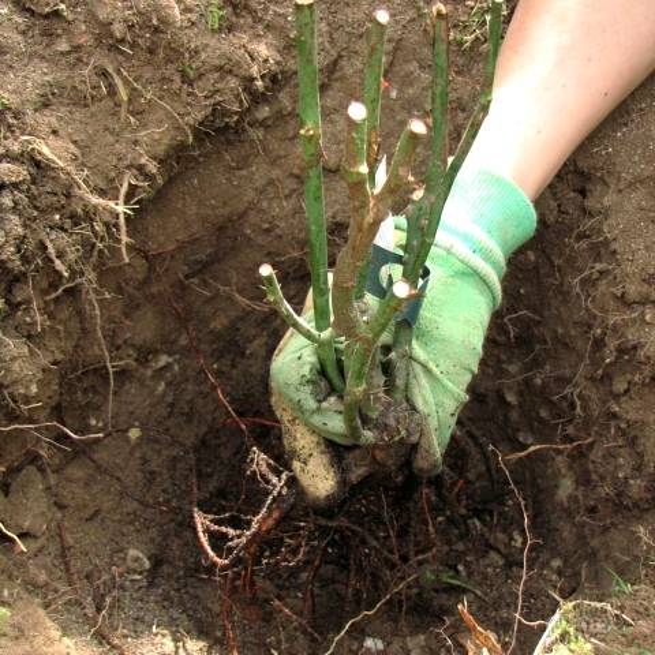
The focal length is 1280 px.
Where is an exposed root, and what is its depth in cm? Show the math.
Pixel: (104, 354)
Edge pixels: (89, 284), (111, 429)
Apparent span = √((111 − 89)² + (429 − 284)²) = 147 px
Actual span ≈ 8.7 cm
Distance = focal length × actual span / apparent span = 1280 × 8.7 / 147 = 75.8 cm
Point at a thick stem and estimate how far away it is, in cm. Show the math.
Pixel: (429, 197)
Edge pixels: (396, 399), (445, 8)
Apparent span = √((445 − 396)² + (399 − 8)²) = 394 px
Actual span ≈ 19.2 cm
Distance = focal length × actual span / apparent span = 1280 × 19.2 / 394 = 62.4 cm
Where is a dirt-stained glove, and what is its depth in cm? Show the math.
Pixel: (434, 343)
Edge pixels: (300, 482), (524, 195)
Apparent span = √((524 − 300)² + (482 − 195)²) = 364 px
Actual span ≈ 20.7 cm
Distance = focal length × actual span / apparent span = 1280 × 20.7 / 364 = 72.8 cm
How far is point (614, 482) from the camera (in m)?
0.78
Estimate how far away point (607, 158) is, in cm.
81.8
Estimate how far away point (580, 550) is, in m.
0.78
